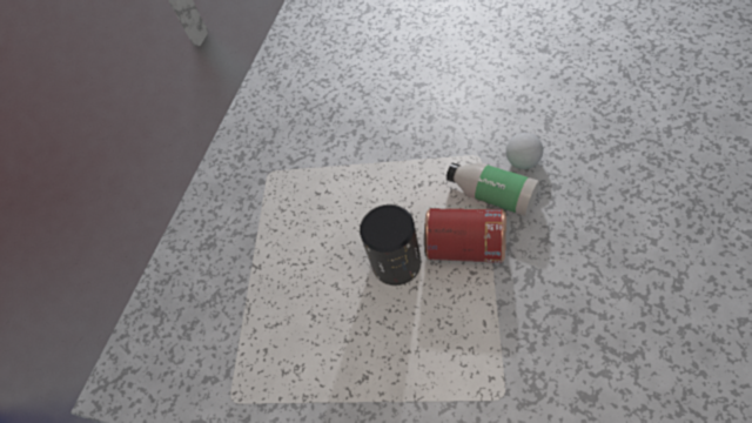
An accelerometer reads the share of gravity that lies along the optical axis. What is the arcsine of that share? approximately 56 degrees
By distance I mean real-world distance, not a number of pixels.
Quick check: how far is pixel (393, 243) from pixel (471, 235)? approximately 11 cm
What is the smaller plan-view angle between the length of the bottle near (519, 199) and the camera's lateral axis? approximately 29 degrees
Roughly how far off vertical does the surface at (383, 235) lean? approximately 90 degrees
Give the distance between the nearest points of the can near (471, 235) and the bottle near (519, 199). approximately 2 cm
